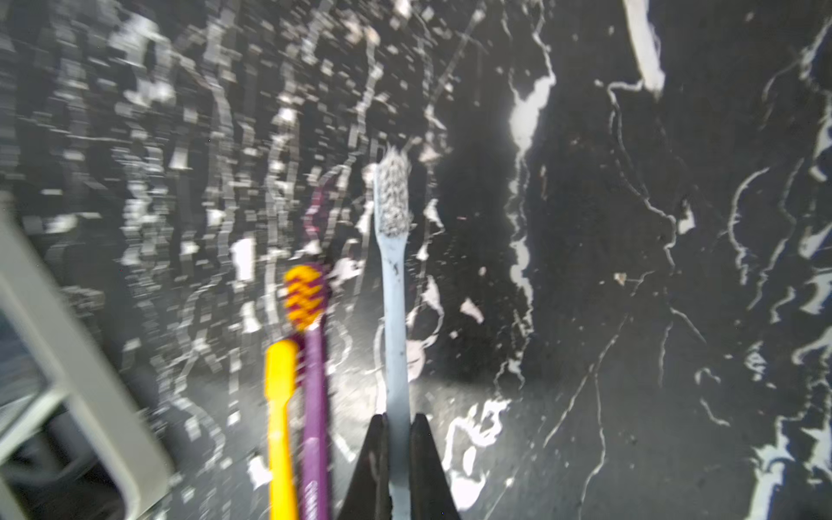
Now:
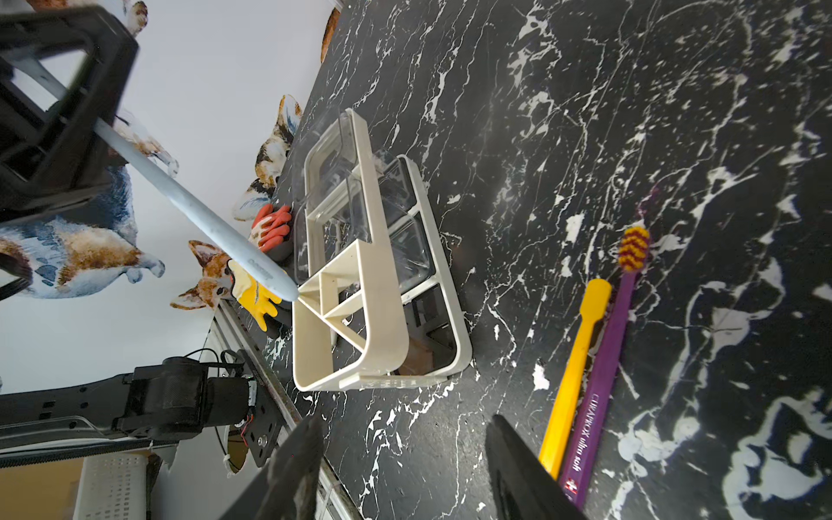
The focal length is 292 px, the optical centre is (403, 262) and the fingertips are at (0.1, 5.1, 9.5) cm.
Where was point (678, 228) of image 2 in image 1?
[351, 248]
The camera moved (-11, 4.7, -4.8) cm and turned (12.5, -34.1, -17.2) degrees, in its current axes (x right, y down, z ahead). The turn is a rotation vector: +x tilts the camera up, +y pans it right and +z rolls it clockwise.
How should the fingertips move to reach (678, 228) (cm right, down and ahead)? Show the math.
Match in image 1: (351, 248)
Lens distortion: small
Without the rotation = (351, 248) rotated by (-12.5, 34.1, 17.2) degrees = (528, 327)
Parallax in x = 528 - 678 = -150 px
Pixels from centre = 528 - 403 = 125 px
Depth = (focal length * move right - pixels from centre * move ahead) / parallax = (292 * (-11) - 125 * (-4.8)) / (-150) = (-3212 - (-600)) / (-150) = -2612 / (-150) = 17.4 cm
Right of the camera ~ 16.5 cm
Down from the camera ~ -1.9 cm
Offset = (right, down, depth) - fingertips = (16.5, -1.9, 17.4) - (0.1, 5.1, 9.5) = (16.4, -7.0, 7.9) cm
Between the fingers? no
